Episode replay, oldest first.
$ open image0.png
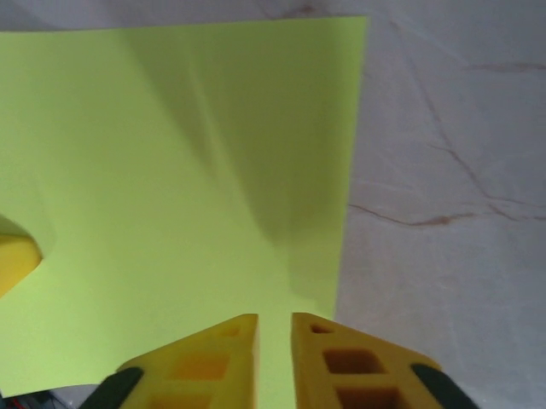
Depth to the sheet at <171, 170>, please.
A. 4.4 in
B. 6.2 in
A. 4.4 in

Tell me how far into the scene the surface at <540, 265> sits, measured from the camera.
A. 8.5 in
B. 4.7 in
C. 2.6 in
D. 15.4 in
C. 2.6 in

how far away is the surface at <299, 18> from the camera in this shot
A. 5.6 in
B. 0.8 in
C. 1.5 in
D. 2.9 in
D. 2.9 in

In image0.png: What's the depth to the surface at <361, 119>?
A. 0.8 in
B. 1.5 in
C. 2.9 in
C. 2.9 in

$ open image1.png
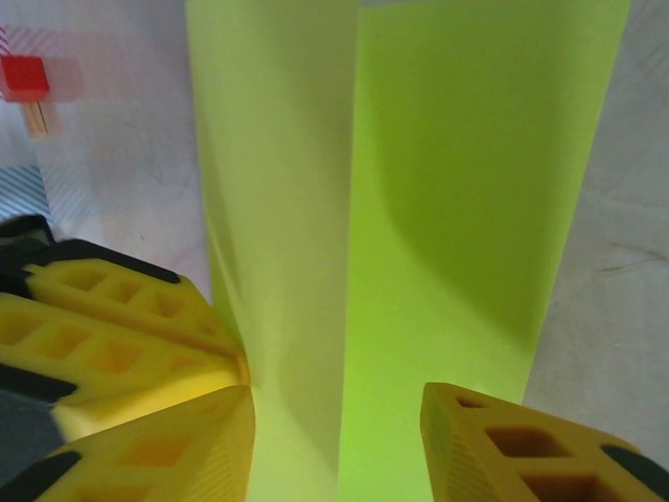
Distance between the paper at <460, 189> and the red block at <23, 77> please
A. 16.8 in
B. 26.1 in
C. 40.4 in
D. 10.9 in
A. 16.8 in

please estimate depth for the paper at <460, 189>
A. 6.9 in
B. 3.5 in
B. 3.5 in

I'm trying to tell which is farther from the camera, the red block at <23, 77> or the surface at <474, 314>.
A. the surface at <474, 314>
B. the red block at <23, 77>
B. the red block at <23, 77>

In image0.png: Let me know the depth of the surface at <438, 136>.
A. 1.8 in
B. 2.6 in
B. 2.6 in

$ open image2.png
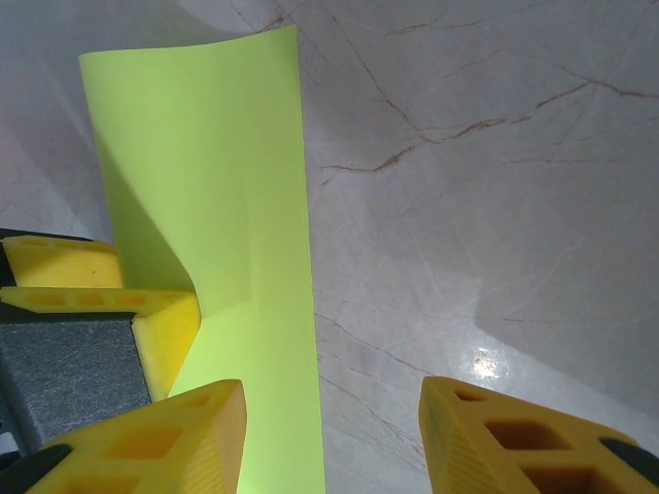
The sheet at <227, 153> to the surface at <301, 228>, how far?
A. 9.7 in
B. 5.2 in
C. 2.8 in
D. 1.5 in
D. 1.5 in

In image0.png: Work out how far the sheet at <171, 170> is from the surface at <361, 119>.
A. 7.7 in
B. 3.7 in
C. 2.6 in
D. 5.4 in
C. 2.6 in

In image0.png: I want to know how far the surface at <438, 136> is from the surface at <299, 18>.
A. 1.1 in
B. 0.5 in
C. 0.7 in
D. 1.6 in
D. 1.6 in

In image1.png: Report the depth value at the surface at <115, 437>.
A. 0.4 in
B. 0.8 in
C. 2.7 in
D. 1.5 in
C. 2.7 in

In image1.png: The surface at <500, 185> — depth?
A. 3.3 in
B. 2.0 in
A. 3.3 in

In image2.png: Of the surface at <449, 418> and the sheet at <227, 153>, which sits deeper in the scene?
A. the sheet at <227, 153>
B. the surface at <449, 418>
A. the sheet at <227, 153>

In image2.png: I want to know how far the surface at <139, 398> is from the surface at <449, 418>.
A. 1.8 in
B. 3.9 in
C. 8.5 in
B. 3.9 in

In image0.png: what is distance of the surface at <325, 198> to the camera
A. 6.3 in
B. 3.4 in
B. 3.4 in

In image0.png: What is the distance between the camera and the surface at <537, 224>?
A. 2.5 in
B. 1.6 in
A. 2.5 in

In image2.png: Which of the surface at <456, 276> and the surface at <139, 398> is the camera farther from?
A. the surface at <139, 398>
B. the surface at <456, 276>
A. the surface at <139, 398>

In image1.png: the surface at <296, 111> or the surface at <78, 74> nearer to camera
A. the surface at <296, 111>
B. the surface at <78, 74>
A. the surface at <296, 111>

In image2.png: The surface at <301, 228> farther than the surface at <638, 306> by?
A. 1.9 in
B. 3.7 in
A. 1.9 in

